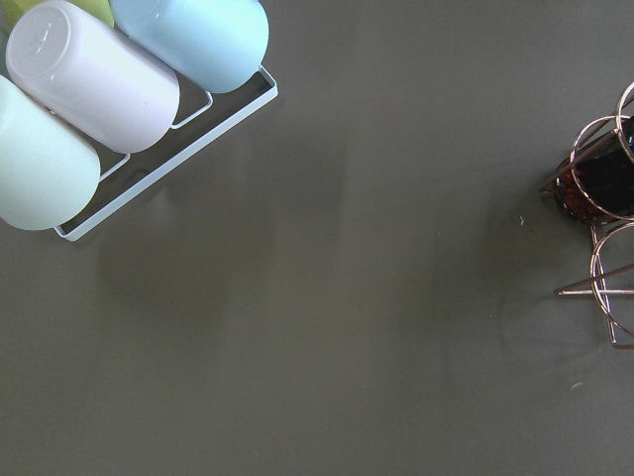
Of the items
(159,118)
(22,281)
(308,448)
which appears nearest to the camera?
(159,118)

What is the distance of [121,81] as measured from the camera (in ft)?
0.94

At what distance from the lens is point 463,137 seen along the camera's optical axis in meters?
0.42

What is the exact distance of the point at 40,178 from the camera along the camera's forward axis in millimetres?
278

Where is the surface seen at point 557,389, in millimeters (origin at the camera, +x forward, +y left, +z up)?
(359, -187, -116)

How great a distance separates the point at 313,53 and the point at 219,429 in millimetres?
342

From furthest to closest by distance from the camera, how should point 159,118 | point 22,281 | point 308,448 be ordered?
point 22,281
point 308,448
point 159,118

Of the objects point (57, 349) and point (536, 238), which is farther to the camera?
point (536, 238)

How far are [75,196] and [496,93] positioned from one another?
0.36 m

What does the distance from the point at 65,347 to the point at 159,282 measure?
3.47 inches

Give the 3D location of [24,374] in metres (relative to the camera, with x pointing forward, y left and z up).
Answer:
(0.361, 0.231, -0.105)

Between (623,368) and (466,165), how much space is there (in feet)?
0.68

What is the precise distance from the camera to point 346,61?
1.433ft

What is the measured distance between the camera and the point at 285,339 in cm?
36.8

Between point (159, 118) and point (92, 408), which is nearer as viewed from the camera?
point (159, 118)

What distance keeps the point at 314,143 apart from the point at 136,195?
0.16m

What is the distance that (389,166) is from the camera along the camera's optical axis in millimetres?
408

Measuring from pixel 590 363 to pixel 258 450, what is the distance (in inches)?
10.58

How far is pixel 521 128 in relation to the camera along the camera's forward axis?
0.42 metres

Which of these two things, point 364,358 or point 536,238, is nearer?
point 364,358

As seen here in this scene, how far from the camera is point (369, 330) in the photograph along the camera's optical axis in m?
0.37

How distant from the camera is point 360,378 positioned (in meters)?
0.36

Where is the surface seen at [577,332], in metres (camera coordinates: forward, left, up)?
(0.370, -0.209, -0.074)
